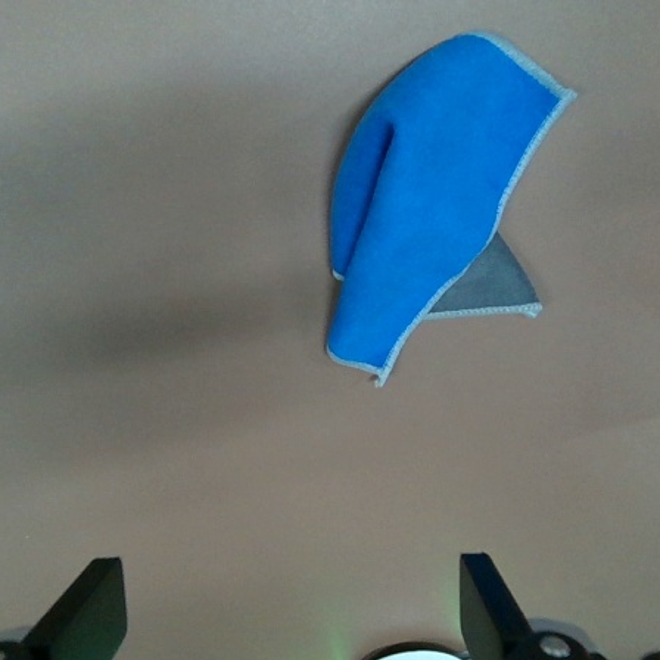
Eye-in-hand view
Actual length of the blue cloth seen at column 441, row 148, please.
[A] 46 cm
[B] 5 cm
[C] 11 cm
[D] 22 cm
Answer: D
